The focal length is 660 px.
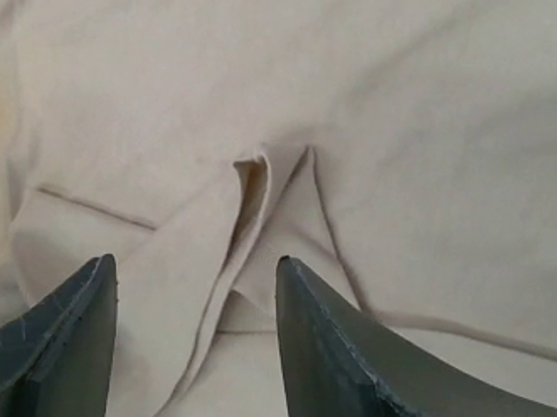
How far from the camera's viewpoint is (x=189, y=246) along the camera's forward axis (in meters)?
0.286

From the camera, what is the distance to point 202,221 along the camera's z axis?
0.276m

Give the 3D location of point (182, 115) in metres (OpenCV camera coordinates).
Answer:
(-0.043, -0.042, 0.294)

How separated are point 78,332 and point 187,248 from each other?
0.187m

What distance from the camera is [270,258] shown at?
26.2 cm

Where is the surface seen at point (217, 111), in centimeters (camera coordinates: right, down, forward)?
(-2.7, -4.2, 28.4)

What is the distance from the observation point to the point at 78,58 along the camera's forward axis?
0.327 metres

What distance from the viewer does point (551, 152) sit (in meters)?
0.215

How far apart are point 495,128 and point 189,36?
5.35 inches

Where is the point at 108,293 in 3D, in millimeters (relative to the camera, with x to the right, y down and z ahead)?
(-35, 17, 132)

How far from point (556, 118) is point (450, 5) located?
50 mm

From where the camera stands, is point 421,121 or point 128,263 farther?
point 128,263

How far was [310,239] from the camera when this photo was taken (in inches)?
10.40

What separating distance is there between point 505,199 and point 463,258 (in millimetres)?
25

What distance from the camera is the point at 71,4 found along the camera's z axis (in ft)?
1.066

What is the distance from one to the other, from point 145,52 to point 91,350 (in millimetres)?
215

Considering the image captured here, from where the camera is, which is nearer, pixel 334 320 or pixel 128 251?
pixel 334 320

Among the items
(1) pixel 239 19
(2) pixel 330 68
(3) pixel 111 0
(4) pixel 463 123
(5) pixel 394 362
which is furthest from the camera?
(3) pixel 111 0

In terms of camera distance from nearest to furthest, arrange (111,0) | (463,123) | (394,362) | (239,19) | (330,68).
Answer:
(394,362), (463,123), (330,68), (239,19), (111,0)

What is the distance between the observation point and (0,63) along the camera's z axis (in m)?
0.361

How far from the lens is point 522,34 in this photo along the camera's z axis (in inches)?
8.49

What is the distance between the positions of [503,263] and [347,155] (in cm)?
6.6

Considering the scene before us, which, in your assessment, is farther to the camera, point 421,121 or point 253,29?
point 253,29
